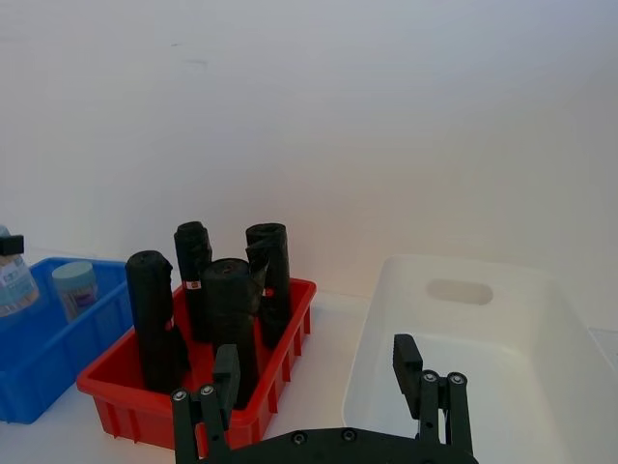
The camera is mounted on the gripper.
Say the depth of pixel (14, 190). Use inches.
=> Around 28.9 in.
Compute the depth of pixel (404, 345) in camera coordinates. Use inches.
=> The depth is 6.1 in.
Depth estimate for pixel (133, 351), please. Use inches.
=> Approximately 16.3 in.
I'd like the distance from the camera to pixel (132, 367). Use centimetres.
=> Pixel (132, 367) sits about 41.2 cm away.
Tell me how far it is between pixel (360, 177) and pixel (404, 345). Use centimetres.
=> roughly 40.8 cm
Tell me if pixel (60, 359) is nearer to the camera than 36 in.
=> yes
